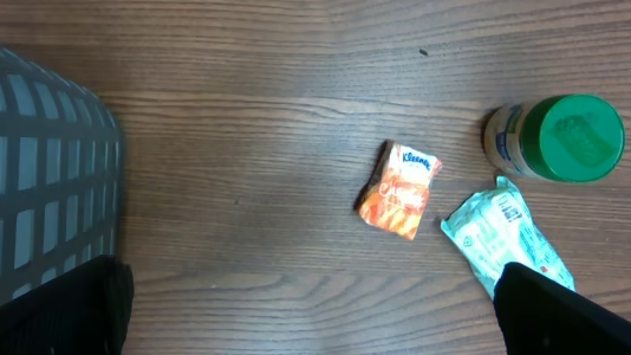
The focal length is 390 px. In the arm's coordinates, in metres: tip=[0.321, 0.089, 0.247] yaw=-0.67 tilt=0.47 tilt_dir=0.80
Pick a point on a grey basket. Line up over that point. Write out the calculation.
Grey basket: pixel (27, 135)
Where the gripper would land: (295, 183)
Offset right in the image ≈ -0.137 m
Offset up in the image ≈ 0.038 m
Image right, in the arm's axes = (cos(yaw), sin(yaw)) = (cos(-0.67), sin(-0.67)) = (0.784, -0.621)
Image up, in the arm's axes = (-sin(yaw), cos(yaw)) = (0.621, 0.784)
Move = offset right × image right + offset up × image up = -0.137 × (0.784, -0.621) + 0.038 × (0.621, 0.784) = (-0.084, 0.115) m
Goal = tip + move = (0.321, 0.089) + (-0.084, 0.115) = (0.237, 0.204) m
Length of the move = √((-0.084)² + 0.115²) = 0.142 m
Lined up before moving (within 0.02 m)? 0.142 ≥ 0.02, so no
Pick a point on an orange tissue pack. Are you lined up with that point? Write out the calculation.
Orange tissue pack: pixel (397, 189)
Where the gripper would land: (295, 183)
Offset right in the image ≈ 0.086 m
Offset up in the image ≈ -0.002 m
Image right, in the arm's axes = (cos(yaw), sin(yaw)) = (cos(-0.67), sin(-0.67)) = (0.784, -0.621)
Image up, in the arm's axes = (-sin(yaw), cos(yaw)) = (0.621, 0.784)
Move = offset right × image right + offset up × image up = 0.086 × (0.784, -0.621) + (-0.002) × (0.621, 0.784) = (0.066, -0.055) m
Goal = tip + move = (0.321, 0.089) + (0.066, -0.055) = (0.387, 0.034) m
Length of the move = √(0.066² + (-0.055)²) = 0.086 m
Lined up (within 0.02 m)? 0.086 ≥ 0.02, so no
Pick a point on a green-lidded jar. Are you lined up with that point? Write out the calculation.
Green-lidded jar: pixel (554, 136)
Where the gripper would land: (295, 183)
Offset right in the image ≈ 0.186 m
Offset up in the image ≈ 0.043 m
Image right, in the arm's axes = (cos(yaw), sin(yaw)) = (cos(-0.67), sin(-0.67)) = (0.784, -0.621)
Image up, in the arm's axes = (-sin(yaw), cos(yaw)) = (0.621, 0.784)
Move = offset right × image right + offset up × image up = 0.186 × (0.784, -0.621) + 0.043 × (0.621, 0.784) = (0.173, -0.082) m
Goal = tip + move = (0.321, 0.089) + (0.173, -0.082) = (0.494, 0.007) m
Length of the move = √(0.173² + (-0.082)²) = 0.191 m
Lined up (within 0.02 m)? 0.191 ≥ 0.02, so no
